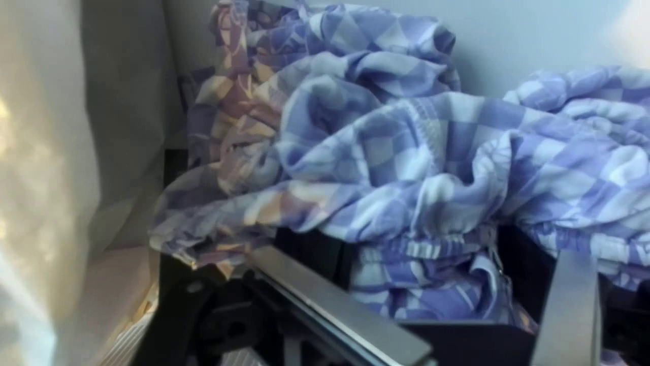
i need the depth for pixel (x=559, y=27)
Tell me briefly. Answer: Roughly 6.6 inches.
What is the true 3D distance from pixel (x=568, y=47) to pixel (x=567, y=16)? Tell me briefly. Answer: Roughly 0.5 inches in a straight line.
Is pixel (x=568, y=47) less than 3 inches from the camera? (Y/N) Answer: N
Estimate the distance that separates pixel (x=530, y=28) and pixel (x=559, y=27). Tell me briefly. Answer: Best guess: 0.5 inches.
